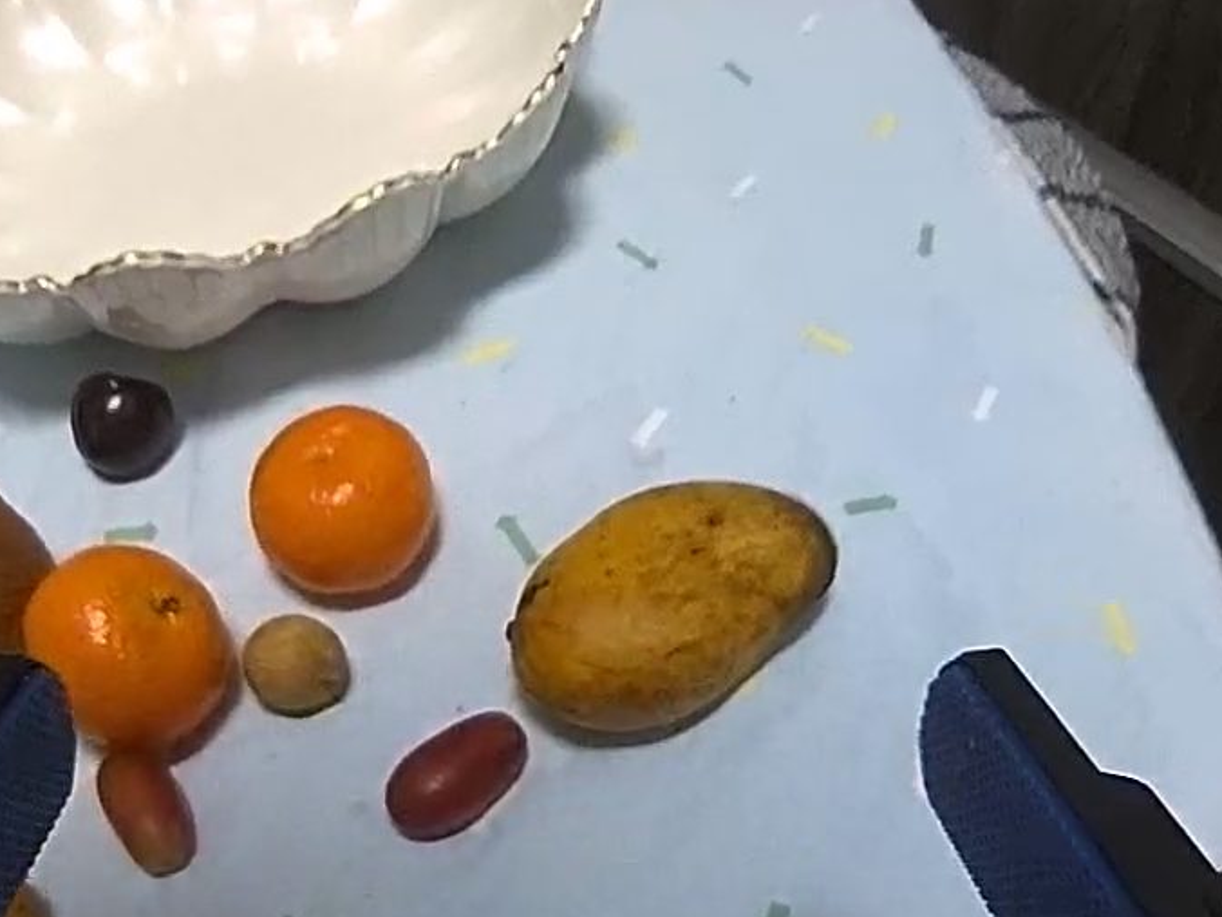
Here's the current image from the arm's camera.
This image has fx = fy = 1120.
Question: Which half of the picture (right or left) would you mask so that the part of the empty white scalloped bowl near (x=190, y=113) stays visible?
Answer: Right.

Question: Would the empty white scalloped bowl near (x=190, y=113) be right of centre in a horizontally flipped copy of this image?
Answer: Yes.

